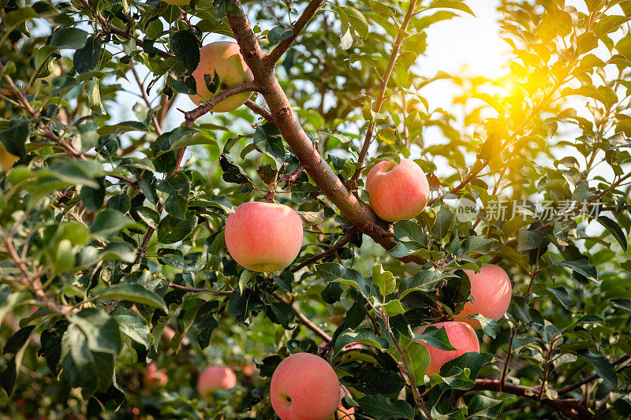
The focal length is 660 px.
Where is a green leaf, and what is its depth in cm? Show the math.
Location: (132, 295)
Edges: (95, 293), (166, 303)
Size in the image = sqrt((166 - 95)^2 + (303 - 293)^2) = 72 px
Real size ≈ 6.2 cm
Depth = focal length * real size / size in the image = 660 * 6.2 / 72 = 56.8 cm
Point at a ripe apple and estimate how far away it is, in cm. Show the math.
Location: (263, 236)
Edges: (225, 233), (301, 238)
Size in the image = sqrt((301 - 225)^2 + (238 - 233)^2) = 76 px
Real size ≈ 8.5 cm
Depth = focal length * real size / size in the image = 660 * 8.5 / 76 = 73.8 cm
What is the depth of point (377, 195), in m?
0.842
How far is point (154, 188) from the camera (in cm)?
67.0
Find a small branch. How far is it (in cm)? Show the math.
Location: (218, 99)
Edges: (185, 118), (255, 83)
Size in the image = sqrt((255 - 185)^2 + (118 - 83)^2) = 78 px
Real size ≈ 8.2 cm
Depth = focal length * real size / size in the image = 660 * 8.2 / 78 = 69.4 cm
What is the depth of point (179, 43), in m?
0.711
